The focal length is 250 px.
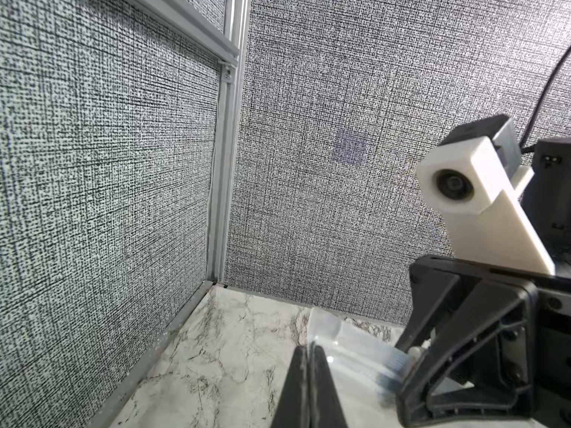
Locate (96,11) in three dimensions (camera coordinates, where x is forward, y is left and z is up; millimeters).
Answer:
(258, 182, 184)

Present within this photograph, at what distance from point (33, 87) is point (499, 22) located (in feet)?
2.227

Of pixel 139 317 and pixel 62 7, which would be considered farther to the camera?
pixel 139 317

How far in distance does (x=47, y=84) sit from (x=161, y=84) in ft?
0.476

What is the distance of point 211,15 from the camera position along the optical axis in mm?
432

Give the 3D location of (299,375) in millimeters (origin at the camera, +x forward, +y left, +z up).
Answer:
(76, -5, -46)

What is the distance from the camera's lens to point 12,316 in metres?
0.246

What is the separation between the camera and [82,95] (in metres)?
0.264

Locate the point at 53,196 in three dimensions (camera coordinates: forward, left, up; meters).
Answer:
(0.259, 0.222, 0.016)

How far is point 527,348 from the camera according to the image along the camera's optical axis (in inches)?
4.07

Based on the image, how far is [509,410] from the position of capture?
109 mm

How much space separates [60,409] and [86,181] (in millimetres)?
249

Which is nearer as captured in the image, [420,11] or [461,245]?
[461,245]

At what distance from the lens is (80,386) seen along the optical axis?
32.8cm

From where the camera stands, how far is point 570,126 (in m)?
0.461

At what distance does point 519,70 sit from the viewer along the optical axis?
450 mm

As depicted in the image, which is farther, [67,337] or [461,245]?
[67,337]

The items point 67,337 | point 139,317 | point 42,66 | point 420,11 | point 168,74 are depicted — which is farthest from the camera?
point 420,11

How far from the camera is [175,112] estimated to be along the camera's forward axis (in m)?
0.403

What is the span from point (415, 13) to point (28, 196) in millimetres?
613

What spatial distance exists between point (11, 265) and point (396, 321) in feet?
2.308

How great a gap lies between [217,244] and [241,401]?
322 mm

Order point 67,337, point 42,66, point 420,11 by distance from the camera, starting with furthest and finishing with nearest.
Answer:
point 420,11 > point 67,337 > point 42,66
